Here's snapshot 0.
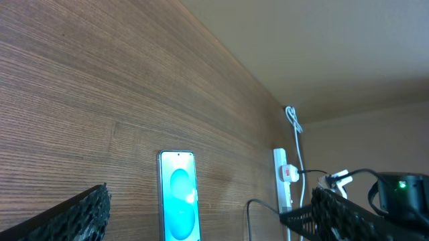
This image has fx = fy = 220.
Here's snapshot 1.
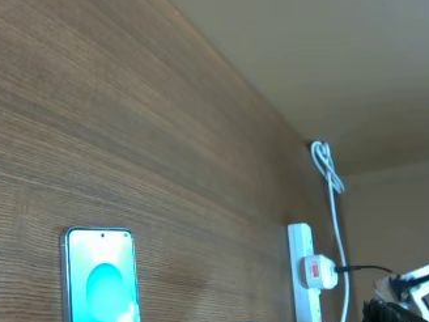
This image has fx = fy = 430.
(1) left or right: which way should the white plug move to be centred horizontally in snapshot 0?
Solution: left
